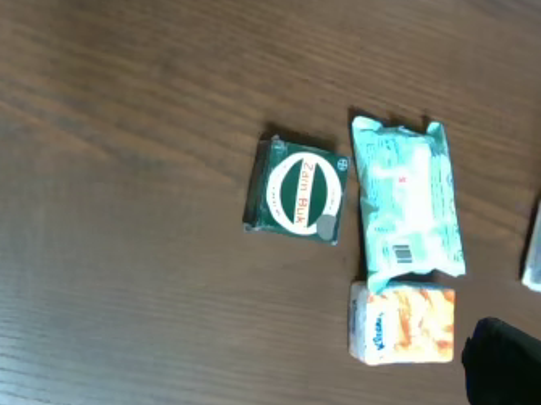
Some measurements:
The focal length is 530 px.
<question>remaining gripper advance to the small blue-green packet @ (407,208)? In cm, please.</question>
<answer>25.1 cm</answer>
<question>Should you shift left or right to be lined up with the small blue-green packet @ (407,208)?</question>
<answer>Right</answer>
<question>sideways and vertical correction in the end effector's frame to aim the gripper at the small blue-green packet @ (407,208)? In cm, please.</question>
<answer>14.2 cm right; 12.1 cm down</answer>
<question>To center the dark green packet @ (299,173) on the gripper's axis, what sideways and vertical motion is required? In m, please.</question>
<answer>0.061 m right; 0.091 m down</answer>
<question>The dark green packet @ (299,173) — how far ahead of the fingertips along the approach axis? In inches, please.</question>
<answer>9.8 in</answer>
